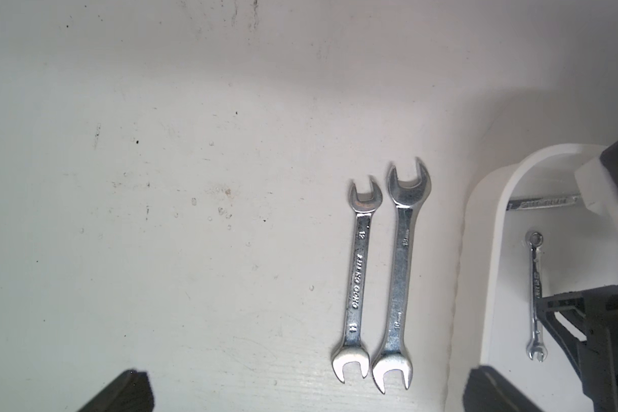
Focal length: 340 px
Prompt: how far r the fingers from the large chrome open-end wrench near (409,194)
[cm] Digits only.
Response: 20.2

Prompt: how far r the fingers from the small silver wrench near (534,238)
[cm] Digits only.
Response: 26.0

